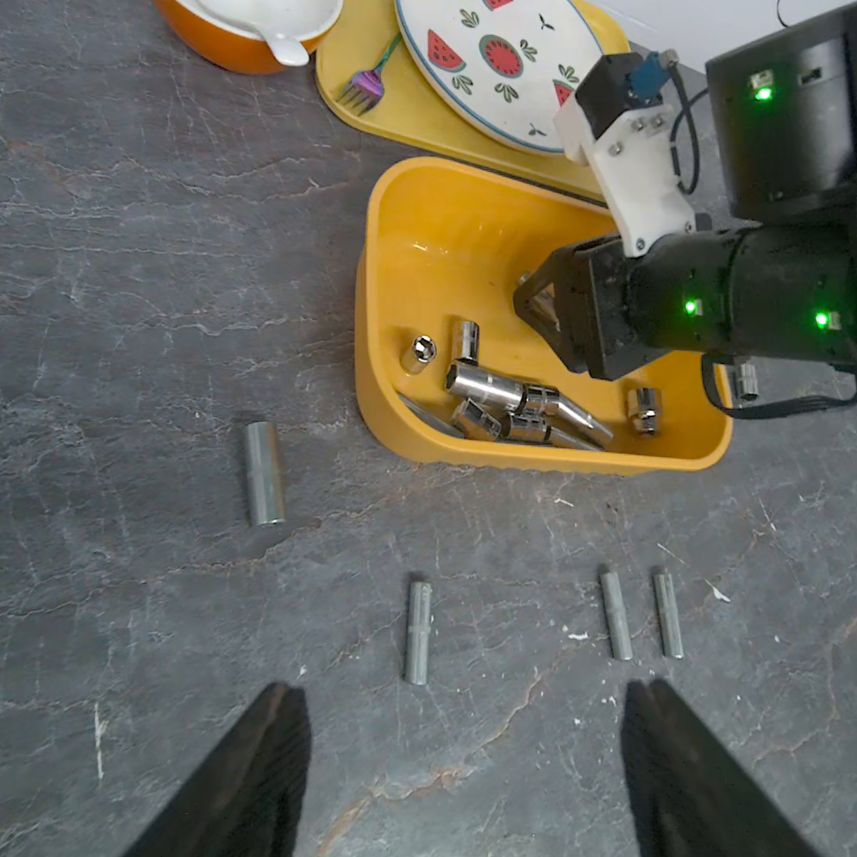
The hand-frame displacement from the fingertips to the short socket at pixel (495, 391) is 2.0 cm right, 7.6 cm down and 24.7 cm forward.
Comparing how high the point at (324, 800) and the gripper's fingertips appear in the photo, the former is lower.
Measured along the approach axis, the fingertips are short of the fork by 38.2 cm.
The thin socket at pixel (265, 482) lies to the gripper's left.
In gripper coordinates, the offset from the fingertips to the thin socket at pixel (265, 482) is 9.6 cm left, 8.0 cm down and 16.7 cm forward.
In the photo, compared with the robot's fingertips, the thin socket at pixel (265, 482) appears higher.
